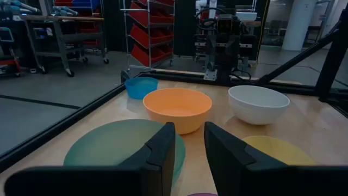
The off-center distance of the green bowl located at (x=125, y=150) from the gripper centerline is 10 cm to the left.
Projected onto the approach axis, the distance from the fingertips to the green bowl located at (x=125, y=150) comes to 18 cm.
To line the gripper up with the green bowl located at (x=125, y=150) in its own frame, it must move 14 cm down.
